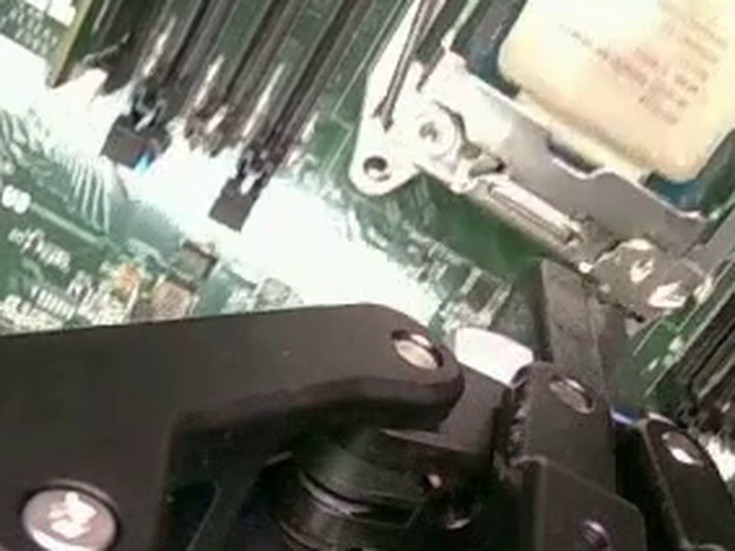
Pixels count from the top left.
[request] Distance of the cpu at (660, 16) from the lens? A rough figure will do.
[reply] 18 centimetres
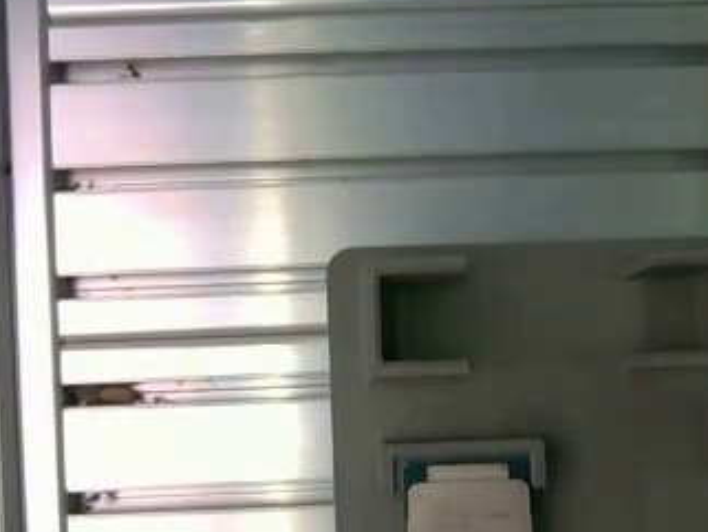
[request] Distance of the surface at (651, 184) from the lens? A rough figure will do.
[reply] 32 centimetres
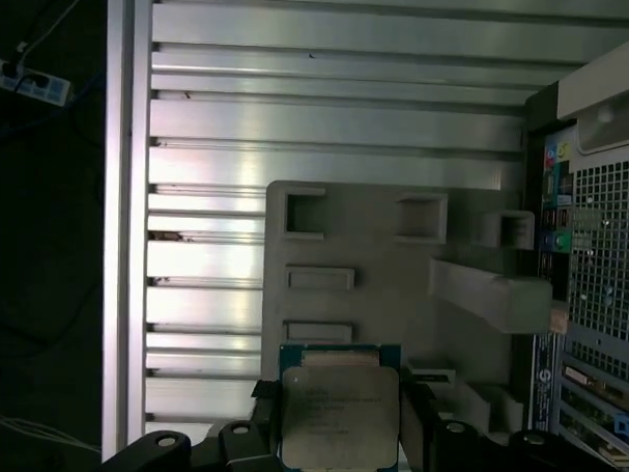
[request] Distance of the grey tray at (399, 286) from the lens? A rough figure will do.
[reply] 35 centimetres
